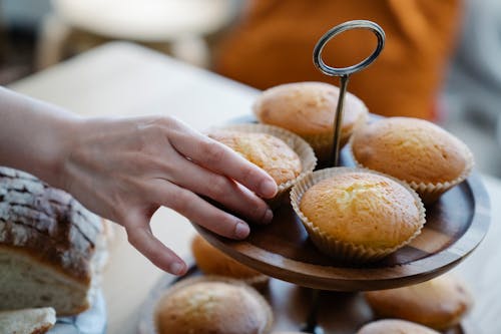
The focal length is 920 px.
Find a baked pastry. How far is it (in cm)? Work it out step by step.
Pixel: (357, 213)
Edge pixels: (292, 201), (423, 224)
Span in pixels = √((423 - 292)² + (224 - 201)²) = 133 px
True span ≈ 7.6 cm
Depth = focal length · true span / span in pixels = 920 · 7.6 / 133 = 52.6 cm
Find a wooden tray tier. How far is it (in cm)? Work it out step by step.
Pixel: (390, 272)
Edge pixels: (211, 244), (486, 230)
Span in pixels = √((486 - 211)² + (244 - 230)²) = 275 px
True span ≈ 15.6 cm
Depth = focal length · true span / span in pixels = 920 · 15.6 / 275 = 52.2 cm
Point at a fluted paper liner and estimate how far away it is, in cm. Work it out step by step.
Pixel: (341, 245)
Edge pixels: (291, 198), (406, 244)
Span in pixels = √((406 - 291)² + (244 - 198)²) = 124 px
True span ≈ 7.0 cm
Depth = focal length · true span / span in pixels = 920 · 7.0 / 124 = 51.9 cm
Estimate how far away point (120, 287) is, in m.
0.700
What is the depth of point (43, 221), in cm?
61.7
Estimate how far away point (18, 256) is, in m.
0.599
